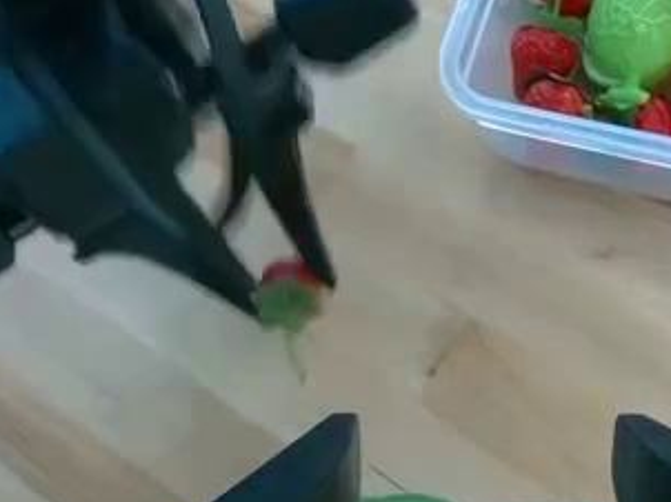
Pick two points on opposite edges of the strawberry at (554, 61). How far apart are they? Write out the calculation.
True size ≈ 3.0 cm
Edge pixels: (512, 61), (581, 61)
Size in the image = 581 − 512 = 69 px
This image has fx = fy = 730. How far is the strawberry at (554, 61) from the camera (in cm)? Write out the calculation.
Depth = focal length × true size ÷ size in the image = 730 × 3.0 ÷ 69 = 31.7 cm
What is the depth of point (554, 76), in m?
0.32
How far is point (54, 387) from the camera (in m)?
0.33
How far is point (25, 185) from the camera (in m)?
0.18
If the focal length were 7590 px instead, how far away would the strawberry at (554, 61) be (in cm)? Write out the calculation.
Depth = focal length × true size ÷ size in the image = 7590 × 3.0 ÷ 69 = 330.0 cm
